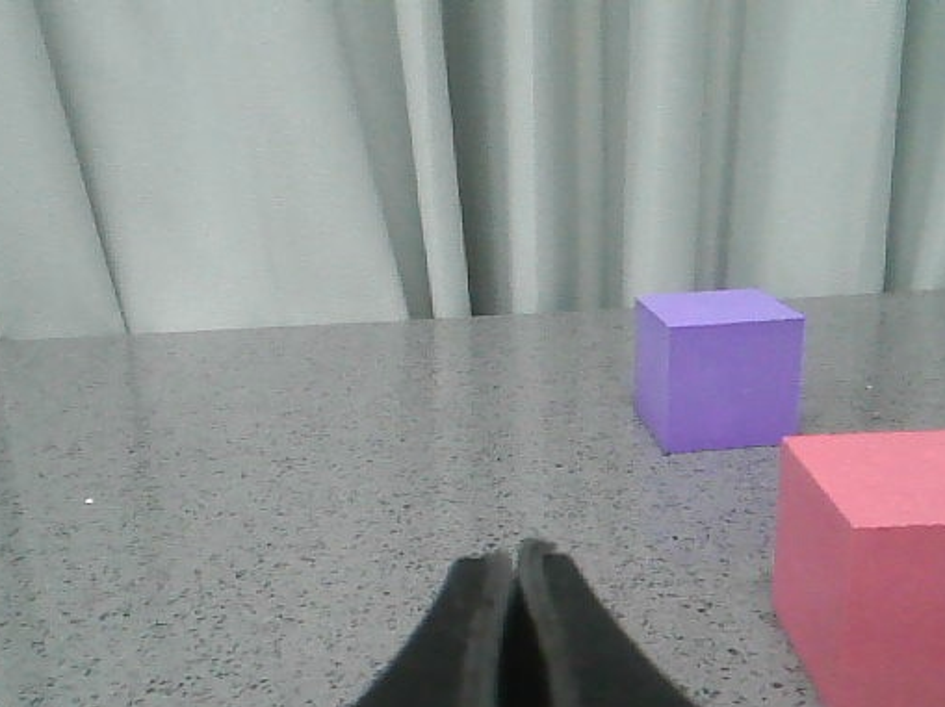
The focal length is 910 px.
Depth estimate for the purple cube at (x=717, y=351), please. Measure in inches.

It's 15.6 inches away.

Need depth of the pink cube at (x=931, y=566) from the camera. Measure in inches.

Looks like 8.8 inches.

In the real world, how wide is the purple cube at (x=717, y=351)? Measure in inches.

Something like 3.1 inches.

